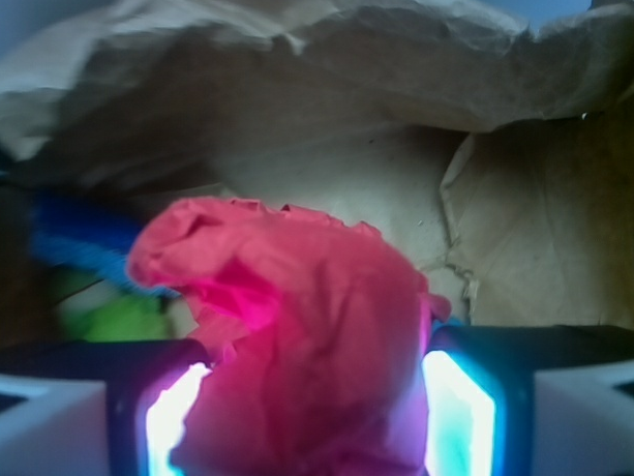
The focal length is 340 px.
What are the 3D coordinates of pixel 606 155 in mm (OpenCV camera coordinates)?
(125, -35, 140)

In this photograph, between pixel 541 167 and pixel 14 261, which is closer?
pixel 14 261

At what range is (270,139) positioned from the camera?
173mm

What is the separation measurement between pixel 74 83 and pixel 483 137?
0.548 ft

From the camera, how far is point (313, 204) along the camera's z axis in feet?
0.585

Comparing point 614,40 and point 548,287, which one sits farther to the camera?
point 548,287

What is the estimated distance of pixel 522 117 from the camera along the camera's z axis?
0.116 metres

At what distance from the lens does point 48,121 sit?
0.087 metres

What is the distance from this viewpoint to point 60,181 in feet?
0.468

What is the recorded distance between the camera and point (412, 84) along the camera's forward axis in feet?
0.373

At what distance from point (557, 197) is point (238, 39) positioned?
16.1cm

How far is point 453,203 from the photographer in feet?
0.552

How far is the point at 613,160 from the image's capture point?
13.8 centimetres

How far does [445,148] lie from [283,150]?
8.3 cm

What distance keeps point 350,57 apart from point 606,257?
14.8 cm

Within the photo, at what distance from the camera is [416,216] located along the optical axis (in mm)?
174

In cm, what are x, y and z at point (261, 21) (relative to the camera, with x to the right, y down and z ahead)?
(-1.5, -5.8, 8.9)

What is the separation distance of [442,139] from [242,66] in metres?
0.110

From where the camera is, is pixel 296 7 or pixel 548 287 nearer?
pixel 296 7

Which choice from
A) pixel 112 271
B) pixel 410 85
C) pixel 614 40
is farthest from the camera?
pixel 112 271

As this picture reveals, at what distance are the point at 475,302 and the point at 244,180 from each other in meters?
0.132

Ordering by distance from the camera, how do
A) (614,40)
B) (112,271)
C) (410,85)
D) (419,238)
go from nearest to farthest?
(614,40) → (410,85) → (112,271) → (419,238)

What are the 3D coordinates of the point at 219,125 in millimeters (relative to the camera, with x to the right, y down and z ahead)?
(-46, -54, 161)
